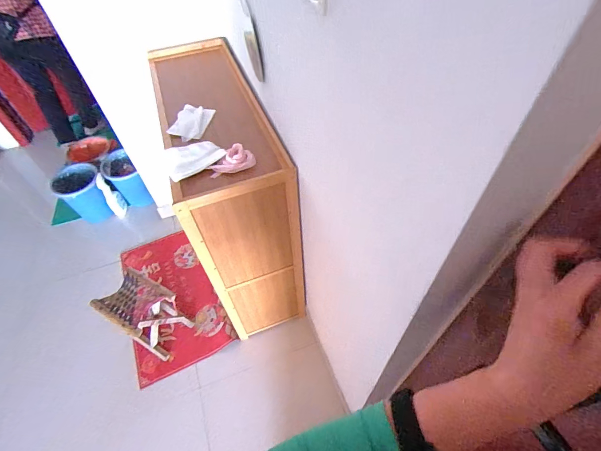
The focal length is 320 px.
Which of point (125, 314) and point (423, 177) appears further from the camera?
point (125, 314)

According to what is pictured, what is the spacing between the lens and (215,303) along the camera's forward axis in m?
1.568

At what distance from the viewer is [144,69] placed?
4.914ft

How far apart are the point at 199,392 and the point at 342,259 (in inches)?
32.82

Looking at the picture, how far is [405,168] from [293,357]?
925mm

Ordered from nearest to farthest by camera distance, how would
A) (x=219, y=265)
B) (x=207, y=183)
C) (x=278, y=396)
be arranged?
(x=207, y=183) < (x=219, y=265) < (x=278, y=396)

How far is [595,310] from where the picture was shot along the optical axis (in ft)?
0.777

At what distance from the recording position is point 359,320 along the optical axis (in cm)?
124.4

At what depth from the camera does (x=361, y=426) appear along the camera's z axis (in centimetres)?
28.8

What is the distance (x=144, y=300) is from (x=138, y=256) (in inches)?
19.02

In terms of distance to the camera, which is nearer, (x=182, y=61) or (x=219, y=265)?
(x=219, y=265)

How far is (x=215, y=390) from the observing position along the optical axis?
4.501 feet

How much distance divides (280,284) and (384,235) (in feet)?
1.388

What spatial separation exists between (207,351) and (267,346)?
10.52 inches

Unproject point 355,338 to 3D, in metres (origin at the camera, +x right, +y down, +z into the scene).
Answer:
(0.215, 0.439, 1.261)

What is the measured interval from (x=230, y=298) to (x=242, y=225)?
0.390 m

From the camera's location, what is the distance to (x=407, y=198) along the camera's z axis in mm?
1083

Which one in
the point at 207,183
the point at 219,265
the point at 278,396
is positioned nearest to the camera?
the point at 207,183

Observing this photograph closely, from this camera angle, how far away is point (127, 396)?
4.366ft

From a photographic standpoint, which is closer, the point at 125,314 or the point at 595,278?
the point at 595,278

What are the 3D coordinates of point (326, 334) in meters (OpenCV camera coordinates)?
(0.105, 0.452, 1.339)

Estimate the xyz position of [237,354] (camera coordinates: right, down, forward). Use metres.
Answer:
(-0.280, 0.576, 1.444)

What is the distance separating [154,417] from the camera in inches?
51.36
